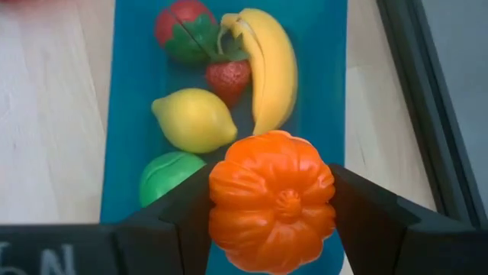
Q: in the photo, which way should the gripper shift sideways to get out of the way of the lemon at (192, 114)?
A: right
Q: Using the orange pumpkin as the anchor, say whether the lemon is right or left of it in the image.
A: left
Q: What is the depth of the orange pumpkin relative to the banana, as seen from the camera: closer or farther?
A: closer
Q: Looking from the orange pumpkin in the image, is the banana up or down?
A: up
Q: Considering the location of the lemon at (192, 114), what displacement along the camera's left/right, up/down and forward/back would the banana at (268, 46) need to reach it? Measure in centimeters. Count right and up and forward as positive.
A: -4.9, -4.6, -1.1
